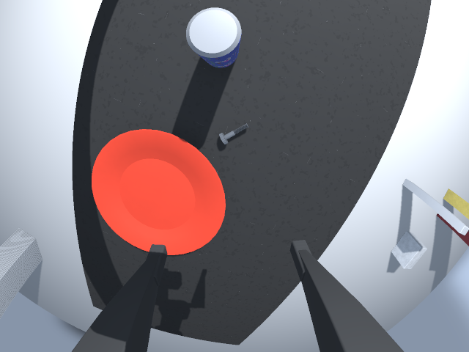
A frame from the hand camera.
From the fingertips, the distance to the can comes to 18.0 cm.
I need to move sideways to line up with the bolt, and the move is 1.0 cm to the right.
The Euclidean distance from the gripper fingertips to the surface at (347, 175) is 34.4 cm.
